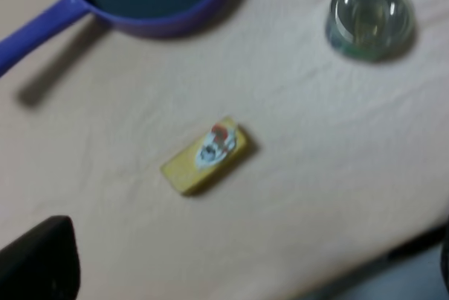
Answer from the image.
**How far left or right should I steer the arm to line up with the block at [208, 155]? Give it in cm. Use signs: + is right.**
-2.6

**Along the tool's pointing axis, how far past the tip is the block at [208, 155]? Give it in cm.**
18.8

